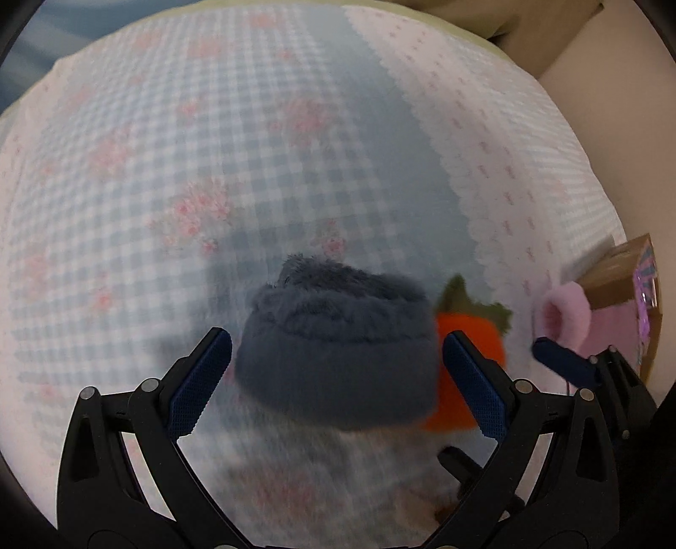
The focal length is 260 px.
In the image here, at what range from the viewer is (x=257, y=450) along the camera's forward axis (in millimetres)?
124

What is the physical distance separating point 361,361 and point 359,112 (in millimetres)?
245

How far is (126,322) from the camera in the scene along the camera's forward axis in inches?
4.97

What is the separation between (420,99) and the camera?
0.269 meters

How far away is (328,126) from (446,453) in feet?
0.924

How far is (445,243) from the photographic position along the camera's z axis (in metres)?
0.198

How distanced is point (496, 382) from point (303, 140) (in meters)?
0.219

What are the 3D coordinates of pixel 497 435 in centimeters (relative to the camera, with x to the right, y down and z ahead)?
(5.0, 4.9, 6.0)

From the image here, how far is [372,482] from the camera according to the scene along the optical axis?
132 mm

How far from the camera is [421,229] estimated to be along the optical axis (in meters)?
0.196

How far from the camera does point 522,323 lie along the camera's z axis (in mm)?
195

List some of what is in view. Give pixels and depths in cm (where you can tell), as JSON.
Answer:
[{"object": "checked bed cover", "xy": [211, 148], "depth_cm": 17.9}, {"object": "orange plush", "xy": [469, 333]}, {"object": "cardboard box", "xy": [625, 275]}, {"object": "grey-blue fuzzy plush", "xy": [338, 346], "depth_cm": 10.2}]

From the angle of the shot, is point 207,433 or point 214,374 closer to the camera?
point 214,374

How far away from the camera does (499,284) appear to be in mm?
200

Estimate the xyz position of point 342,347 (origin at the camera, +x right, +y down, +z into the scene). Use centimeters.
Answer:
(0.2, 2.7, 10.2)

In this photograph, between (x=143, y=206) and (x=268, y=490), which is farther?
(x=143, y=206)

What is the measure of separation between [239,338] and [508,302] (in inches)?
8.60

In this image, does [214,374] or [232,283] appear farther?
[232,283]
